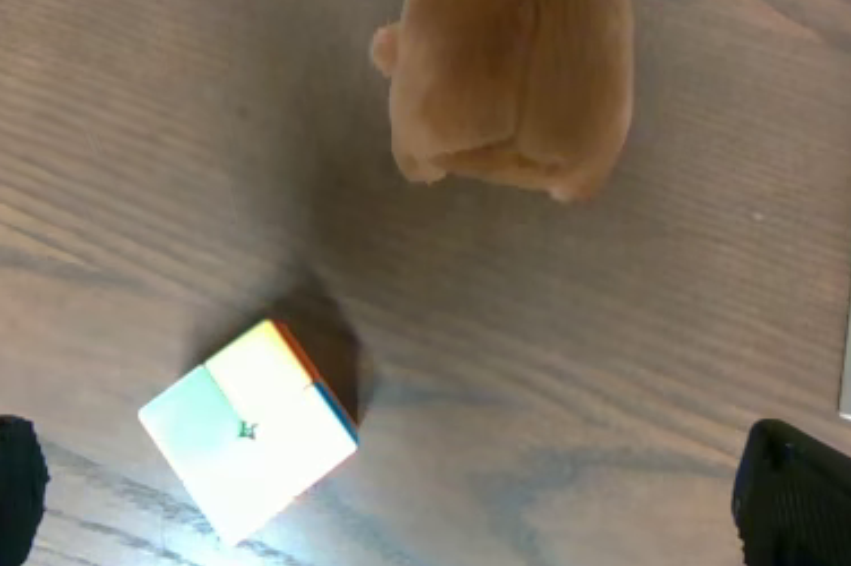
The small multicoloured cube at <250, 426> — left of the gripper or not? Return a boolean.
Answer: True
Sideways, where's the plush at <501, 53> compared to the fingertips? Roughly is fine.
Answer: Roughly 4 centimeters to the right for the plush at <501, 53>.
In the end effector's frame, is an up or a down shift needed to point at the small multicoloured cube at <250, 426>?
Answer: In the gripper's own frame, the vertical direction toward the small multicoloured cube at <250, 426> is down.
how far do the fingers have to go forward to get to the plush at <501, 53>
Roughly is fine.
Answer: I'd say 15 centimeters.
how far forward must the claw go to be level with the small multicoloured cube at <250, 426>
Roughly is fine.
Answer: It's 10 centimeters.
